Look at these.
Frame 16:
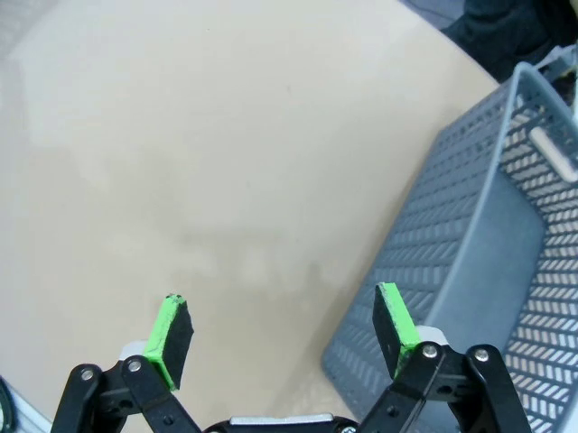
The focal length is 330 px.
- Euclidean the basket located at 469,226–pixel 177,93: 10.0 in
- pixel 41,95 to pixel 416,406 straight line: 14.5 in
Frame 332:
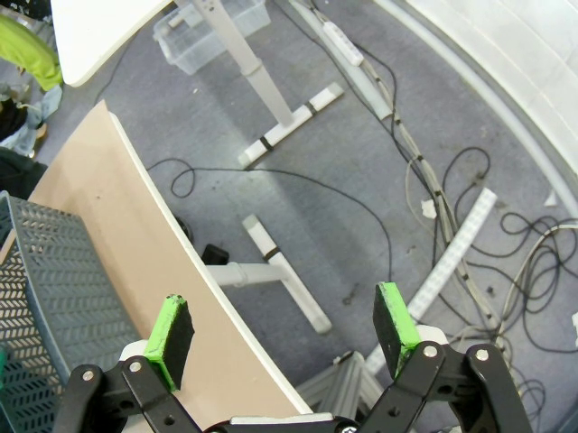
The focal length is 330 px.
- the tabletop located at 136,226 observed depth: 14.1 in
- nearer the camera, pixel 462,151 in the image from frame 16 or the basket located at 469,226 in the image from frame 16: the basket located at 469,226 in the image from frame 16
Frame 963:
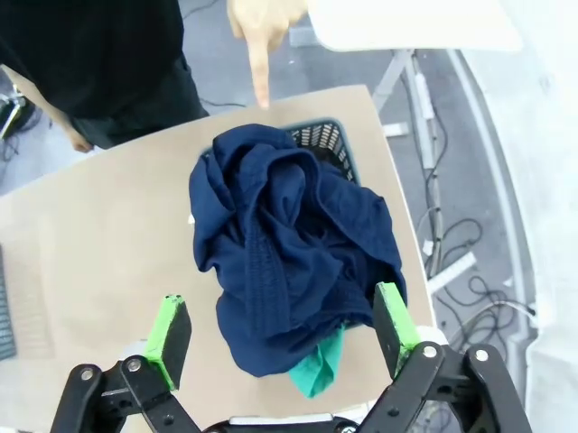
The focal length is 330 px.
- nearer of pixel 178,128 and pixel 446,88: pixel 178,128
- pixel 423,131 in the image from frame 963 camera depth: 59.8 in
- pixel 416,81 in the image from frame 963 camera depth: 60.3 in
